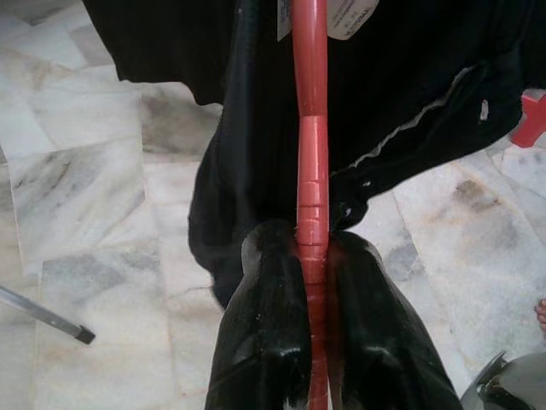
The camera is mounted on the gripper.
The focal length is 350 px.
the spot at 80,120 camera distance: 98.3 cm
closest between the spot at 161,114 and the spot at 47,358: The spot at 47,358
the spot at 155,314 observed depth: 75.0 cm
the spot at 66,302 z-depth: 75.5 cm
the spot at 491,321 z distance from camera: 78.4 cm
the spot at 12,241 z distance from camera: 81.7 cm
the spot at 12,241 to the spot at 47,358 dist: 30.1 cm
